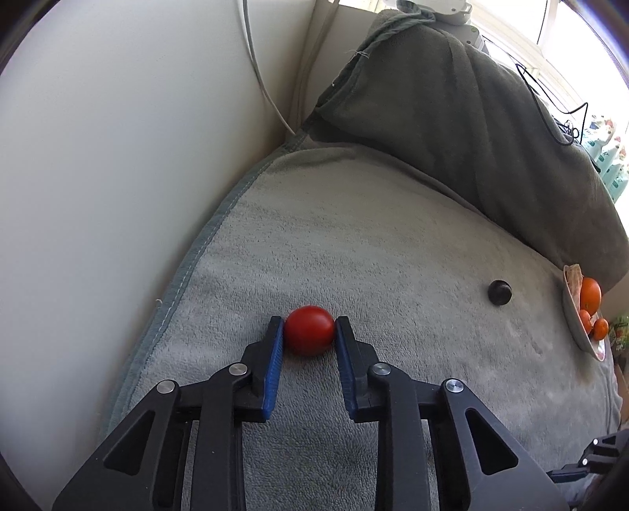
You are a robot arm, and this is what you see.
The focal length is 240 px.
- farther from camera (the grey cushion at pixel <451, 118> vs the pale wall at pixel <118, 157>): The grey cushion
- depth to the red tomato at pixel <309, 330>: 107mm
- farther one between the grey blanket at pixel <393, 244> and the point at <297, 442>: The grey blanket at pixel <393, 244>
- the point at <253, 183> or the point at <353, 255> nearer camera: The point at <353, 255>
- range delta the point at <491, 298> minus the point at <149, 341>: 72mm
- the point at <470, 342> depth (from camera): 139mm
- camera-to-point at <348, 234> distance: 178mm
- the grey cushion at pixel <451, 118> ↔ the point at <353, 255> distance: 208mm
